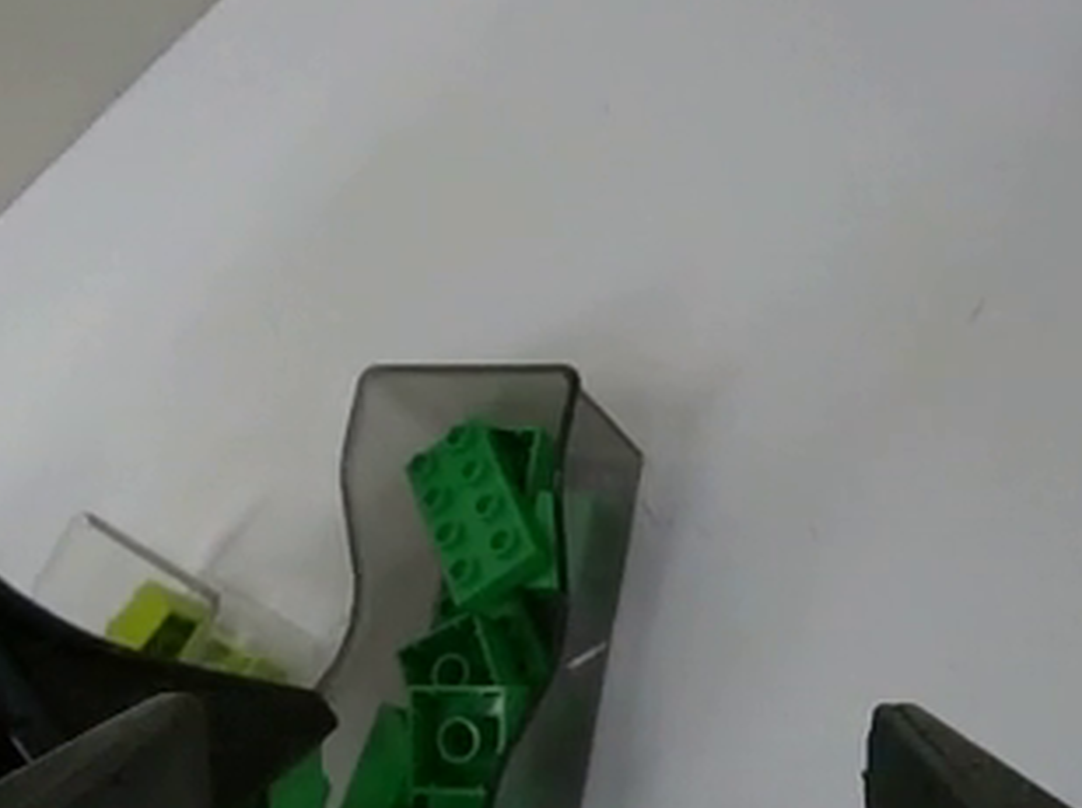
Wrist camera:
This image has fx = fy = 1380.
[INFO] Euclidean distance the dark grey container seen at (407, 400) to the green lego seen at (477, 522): 5.0 cm
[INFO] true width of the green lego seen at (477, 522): 3.2 cm
